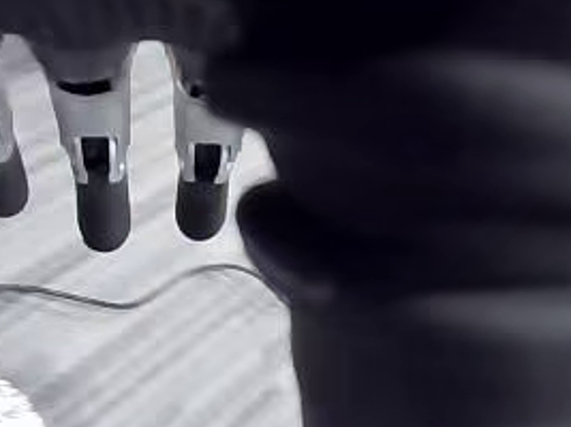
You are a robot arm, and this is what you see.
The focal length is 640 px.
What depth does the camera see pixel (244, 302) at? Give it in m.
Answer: approx. 0.781 m
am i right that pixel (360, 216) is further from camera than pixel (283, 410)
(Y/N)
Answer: N
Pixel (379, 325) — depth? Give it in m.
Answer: approx. 0.098 m
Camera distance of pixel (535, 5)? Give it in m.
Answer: approx. 0.089 m
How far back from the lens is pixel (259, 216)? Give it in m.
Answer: approx. 0.106 m
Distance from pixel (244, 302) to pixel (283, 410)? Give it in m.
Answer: approx. 0.150 m
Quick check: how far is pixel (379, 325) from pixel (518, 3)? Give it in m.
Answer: approx. 0.044 m
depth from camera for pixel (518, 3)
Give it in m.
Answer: approx. 0.087 m
